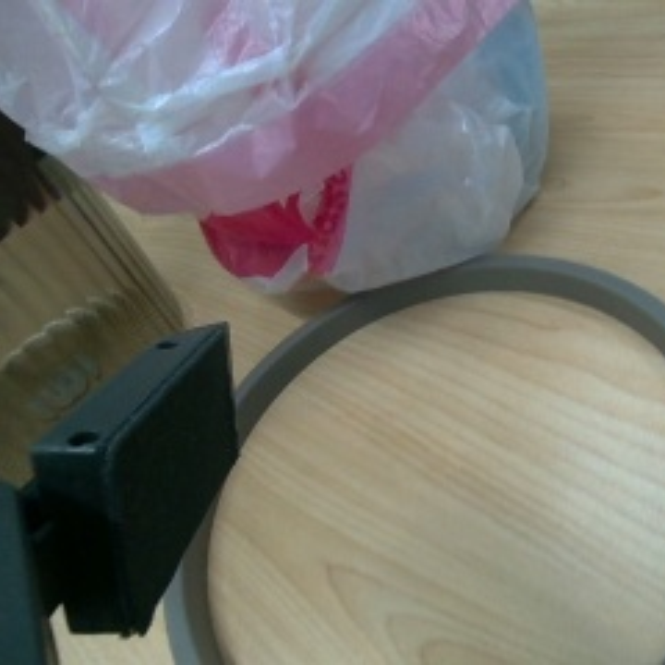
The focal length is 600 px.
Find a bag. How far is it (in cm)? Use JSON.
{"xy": [328, 123], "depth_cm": 19.7}
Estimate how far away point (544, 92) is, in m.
0.296
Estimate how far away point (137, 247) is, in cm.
32.7
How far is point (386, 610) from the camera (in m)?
0.195
